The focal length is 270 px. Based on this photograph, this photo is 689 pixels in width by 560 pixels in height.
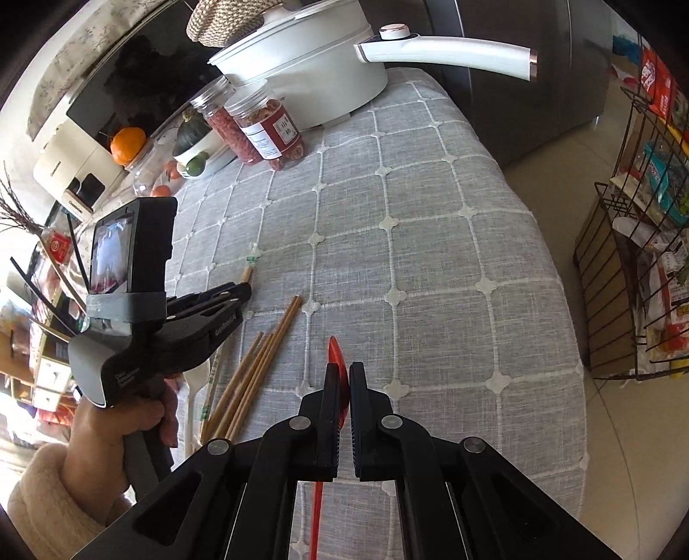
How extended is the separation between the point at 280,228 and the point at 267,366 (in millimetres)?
146

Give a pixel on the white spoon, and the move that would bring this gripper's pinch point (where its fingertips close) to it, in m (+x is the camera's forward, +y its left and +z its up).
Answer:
[196,384], offset (0.111, 0.160, -0.049)

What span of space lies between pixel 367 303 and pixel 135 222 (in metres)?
0.171

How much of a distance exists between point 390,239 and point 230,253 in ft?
0.621

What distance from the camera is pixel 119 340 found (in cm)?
9.7

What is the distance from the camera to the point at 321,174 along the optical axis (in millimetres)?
282

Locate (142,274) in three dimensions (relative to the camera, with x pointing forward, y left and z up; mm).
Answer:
(109, 107, 15)

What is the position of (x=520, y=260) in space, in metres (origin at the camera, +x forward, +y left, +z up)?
(0.172, -0.135, 0.033)

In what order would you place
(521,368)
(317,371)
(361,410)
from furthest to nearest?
(317,371) > (521,368) > (361,410)

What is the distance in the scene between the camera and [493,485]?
0.164ft

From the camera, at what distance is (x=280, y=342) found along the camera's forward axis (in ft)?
0.734

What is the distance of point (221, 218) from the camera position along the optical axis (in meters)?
0.323

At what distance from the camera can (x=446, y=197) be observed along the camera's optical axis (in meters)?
0.214

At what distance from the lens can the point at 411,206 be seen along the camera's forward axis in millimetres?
224

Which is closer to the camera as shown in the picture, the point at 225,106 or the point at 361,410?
the point at 361,410

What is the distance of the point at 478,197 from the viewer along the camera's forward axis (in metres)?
0.202

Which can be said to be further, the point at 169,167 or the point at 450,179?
the point at 169,167

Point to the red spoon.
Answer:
(336, 353)

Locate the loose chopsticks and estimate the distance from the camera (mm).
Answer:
(254, 371), 220 mm

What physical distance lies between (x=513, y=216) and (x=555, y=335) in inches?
4.16
